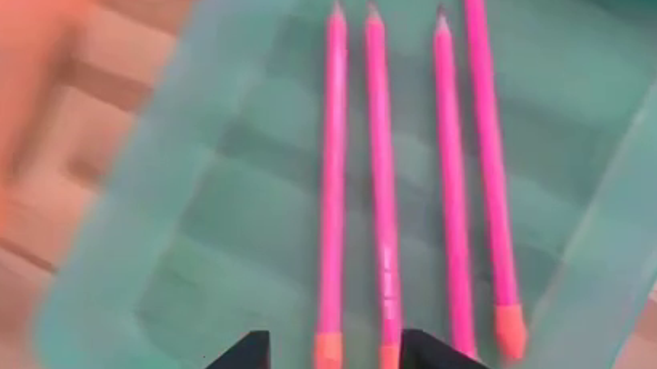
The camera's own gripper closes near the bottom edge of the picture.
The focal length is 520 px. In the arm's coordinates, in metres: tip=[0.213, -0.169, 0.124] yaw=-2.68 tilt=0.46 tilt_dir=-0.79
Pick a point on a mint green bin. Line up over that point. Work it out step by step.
Mint green bin: at (636, 53)
Where the gripper would land: (359, 322)
Gap right in the picture ≈ 0.126 m
Gap up in the picture ≈ 0.123 m
Picture right, in the arm's axes = (cos(yaw), sin(yaw)) = (cos(-2.68), sin(-2.68)) = (-0.895, -0.445)
Picture up, in the arm's axes = (-sin(yaw), cos(yaw)) = (0.445, -0.895)
Move = gap right × picture right + gap up × picture up = 0.126 × (-0.895, -0.445) + 0.123 × (0.445, -0.895) = (-0.058, -0.166) m
New position = tip + move = (0.213, -0.169) + (-0.058, -0.166) = (0.155, -0.335) m
Distance to move = √((-0.058)² + (-0.166)²) = 0.176 m
Already lined up (within 0.02 m)? 0.176 ≥ 0.02, so no
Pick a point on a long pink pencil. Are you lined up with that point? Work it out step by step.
Long pink pencil: at (383, 170)
Where the gripper would land: (359, 322)
Gap right in the picture ≈ 0.012 m
Gap up in the picture ≈ 0.071 m
Picture right, in the arm's axes = (cos(yaw), sin(yaw)) = (cos(-2.68), sin(-2.68)) = (-0.895, -0.445)
Picture up, in the arm's axes = (-sin(yaw), cos(yaw)) = (0.445, -0.895)
Move = gap right × picture right + gap up × picture up = 0.012 × (-0.895, -0.445) + 0.071 × (0.445, -0.895) = (0.021, -0.069) m
New position = tip + move = (0.213, -0.169) + (0.021, -0.069) = (0.234, -0.238) m
Distance to move = √(0.021² + (-0.069)²) = 0.072 m
Lined up (within 0.02 m)? 0.072 ≥ 0.02, so no
